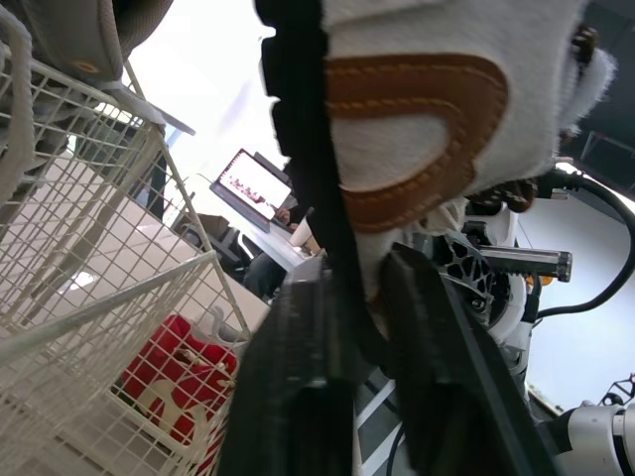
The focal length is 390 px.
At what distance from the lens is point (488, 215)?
16.7cm

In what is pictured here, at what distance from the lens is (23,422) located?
22.6cm

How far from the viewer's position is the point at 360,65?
64mm

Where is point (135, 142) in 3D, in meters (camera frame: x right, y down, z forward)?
(-0.107, -0.054, 0.226)

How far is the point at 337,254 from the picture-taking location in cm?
8.2

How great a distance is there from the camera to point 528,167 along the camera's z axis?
73 millimetres

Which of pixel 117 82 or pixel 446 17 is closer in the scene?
pixel 446 17

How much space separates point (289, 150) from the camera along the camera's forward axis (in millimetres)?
76

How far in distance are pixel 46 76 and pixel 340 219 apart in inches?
5.07

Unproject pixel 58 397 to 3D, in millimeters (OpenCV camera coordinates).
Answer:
(-167, 104, 245)

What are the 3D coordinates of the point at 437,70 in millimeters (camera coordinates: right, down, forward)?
(19, -26, 63)

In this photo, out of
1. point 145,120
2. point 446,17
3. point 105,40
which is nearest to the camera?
point 446,17

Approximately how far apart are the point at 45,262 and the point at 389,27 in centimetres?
26.2

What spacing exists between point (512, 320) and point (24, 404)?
10.92 inches

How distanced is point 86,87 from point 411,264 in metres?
0.154

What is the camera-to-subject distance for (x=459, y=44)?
0.198 ft

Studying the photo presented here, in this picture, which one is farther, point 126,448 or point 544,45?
point 126,448

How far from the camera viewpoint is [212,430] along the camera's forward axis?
28.1 centimetres

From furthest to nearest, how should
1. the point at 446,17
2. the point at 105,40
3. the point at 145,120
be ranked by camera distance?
the point at 145,120
the point at 105,40
the point at 446,17

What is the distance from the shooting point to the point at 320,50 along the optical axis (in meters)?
0.066

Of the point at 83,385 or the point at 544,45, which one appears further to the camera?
the point at 83,385
